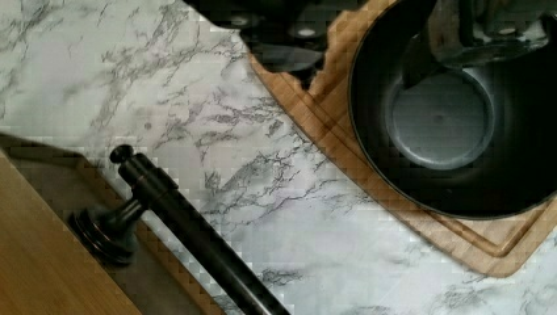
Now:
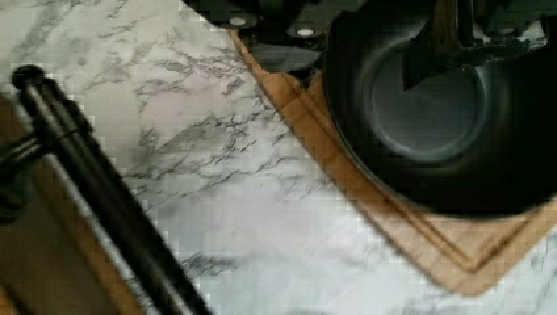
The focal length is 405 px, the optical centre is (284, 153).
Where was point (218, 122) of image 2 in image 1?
[266, 159]
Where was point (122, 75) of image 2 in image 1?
[183, 132]
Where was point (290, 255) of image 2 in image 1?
[343, 262]
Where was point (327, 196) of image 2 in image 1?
[367, 208]
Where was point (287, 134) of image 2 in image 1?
[324, 161]
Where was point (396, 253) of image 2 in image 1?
[433, 250]
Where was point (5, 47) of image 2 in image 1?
[85, 124]
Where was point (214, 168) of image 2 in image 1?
[269, 198]
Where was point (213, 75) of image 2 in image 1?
[256, 121]
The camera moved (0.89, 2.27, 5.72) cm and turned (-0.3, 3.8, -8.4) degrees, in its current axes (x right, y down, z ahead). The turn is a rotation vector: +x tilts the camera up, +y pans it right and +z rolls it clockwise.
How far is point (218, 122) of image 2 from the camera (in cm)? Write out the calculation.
In image 1: (266, 159)
Lens distortion: small
Corrected for the turn = (266, 159) rotated by (0.3, -3.8, 8.4) degrees = (239, 152)
Shift in y = 152 - 122 = 30 px
Pixels from centre = 152 - 153 = -1 px
Depth = (focal length * move down - pixels from centre * move ahead) / shift = (405 * 2.27 - (-1) * 5.72) / 30 = (919.35 - (-5.72)) / 30 = 925.07 / 30 = 30.8 cm
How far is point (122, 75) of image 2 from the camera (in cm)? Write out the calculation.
In image 1: (183, 132)
Lens distortion: small
Corrected for the turn = (183, 132) rotated by (0.3, -3.8, 8.4) degrees = (158, 113)
Shift in y = 113 - 75 = 38 px
Pixels from centre = 113 - 153 = -40 px
Depth = (focal length * move down - pixels from centre * move ahead) / shift = (405 * 2.27 - (-40) * 5.72) / 38 = (919.35 - (-228.8)) / 38 = 1148.15 / 38 = 30.2 cm
